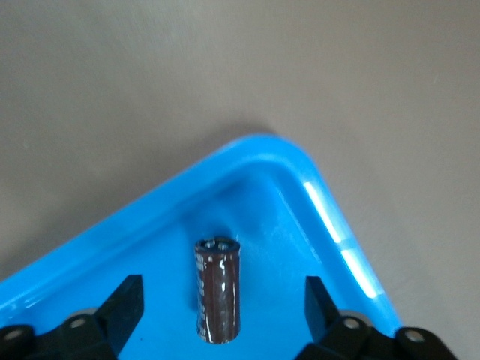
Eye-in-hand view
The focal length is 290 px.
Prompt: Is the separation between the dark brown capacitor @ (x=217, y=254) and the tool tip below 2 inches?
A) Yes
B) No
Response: A

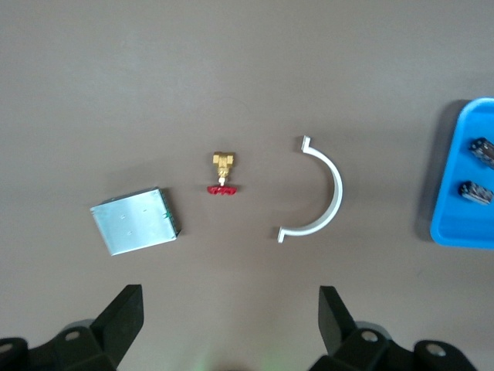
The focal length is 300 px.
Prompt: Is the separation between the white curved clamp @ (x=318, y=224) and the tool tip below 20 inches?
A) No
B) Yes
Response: B

